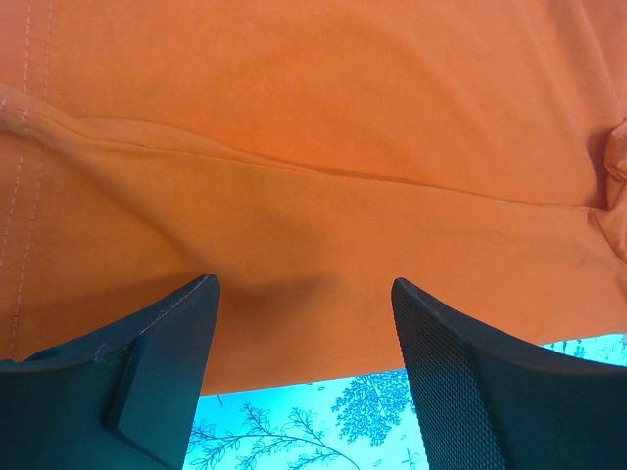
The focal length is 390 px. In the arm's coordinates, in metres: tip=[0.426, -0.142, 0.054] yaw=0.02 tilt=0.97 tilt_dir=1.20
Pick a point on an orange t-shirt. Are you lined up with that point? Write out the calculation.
Orange t-shirt: at (310, 152)
Going straight down, the gripper lands at: (266, 276)
Gap right in the image ≈ 0.021 m
Gap up in the image ≈ 0.060 m
Image right, in the arm's axes = (cos(yaw), sin(yaw)) = (cos(0.02), sin(0.02)) = (1.000, 0.020)
Image up, in the arm's axes = (-sin(yaw), cos(yaw)) = (-0.020, 1.000)
Move = gap right · image right + gap up · image up = 0.021 · (1.000, 0.020) + 0.060 · (-0.020, 1.000) = (0.020, 0.060) m
Target = tip + move = (0.426, -0.142) + (0.020, 0.060) = (0.446, -0.082) m
Length of the move = √(0.020² + 0.060²) = 0.063 m
Lined up (within 0.02 m)? 0.063 ≥ 0.02, so no
